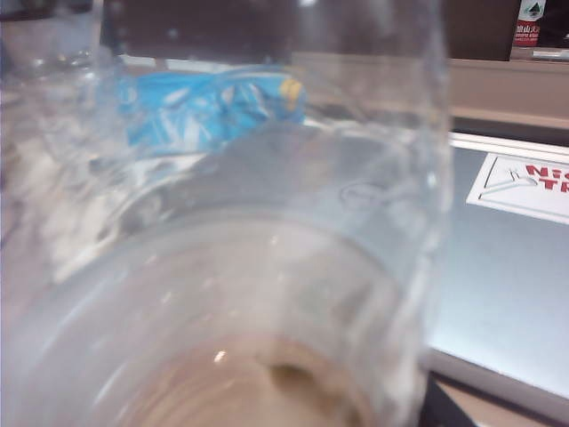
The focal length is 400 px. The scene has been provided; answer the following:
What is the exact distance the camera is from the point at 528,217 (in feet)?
0.85

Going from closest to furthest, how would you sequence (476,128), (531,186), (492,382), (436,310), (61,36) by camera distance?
1. (492,382)
2. (436,310)
3. (531,186)
4. (476,128)
5. (61,36)

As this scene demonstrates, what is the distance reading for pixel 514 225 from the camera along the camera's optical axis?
253mm

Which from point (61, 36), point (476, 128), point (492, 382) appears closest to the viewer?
point (492, 382)

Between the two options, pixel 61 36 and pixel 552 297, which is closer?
pixel 552 297

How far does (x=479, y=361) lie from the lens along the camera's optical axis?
0.569 feet

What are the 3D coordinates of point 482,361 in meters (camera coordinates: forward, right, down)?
(0.173, 0.082, 0.064)

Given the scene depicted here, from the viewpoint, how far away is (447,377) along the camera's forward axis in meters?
0.19

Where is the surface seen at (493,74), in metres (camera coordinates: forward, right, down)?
(0.461, 0.232, -0.156)

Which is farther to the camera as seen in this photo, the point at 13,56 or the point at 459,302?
the point at 13,56

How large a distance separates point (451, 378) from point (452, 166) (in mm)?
184

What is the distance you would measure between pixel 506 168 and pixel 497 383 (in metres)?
0.20

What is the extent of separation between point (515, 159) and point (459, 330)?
0.654 feet

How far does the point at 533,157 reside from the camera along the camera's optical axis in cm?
32.9

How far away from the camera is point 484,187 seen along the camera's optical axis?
29.4cm

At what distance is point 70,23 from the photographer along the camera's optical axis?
0.54 metres

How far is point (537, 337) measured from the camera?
0.595 feet

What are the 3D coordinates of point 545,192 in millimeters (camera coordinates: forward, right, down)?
(282, 177, -14)

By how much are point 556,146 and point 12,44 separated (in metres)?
0.66

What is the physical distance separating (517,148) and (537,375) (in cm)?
28.3

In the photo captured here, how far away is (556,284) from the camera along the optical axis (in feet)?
0.68

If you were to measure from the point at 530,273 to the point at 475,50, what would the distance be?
14.55 inches

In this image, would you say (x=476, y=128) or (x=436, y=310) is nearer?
(x=436, y=310)
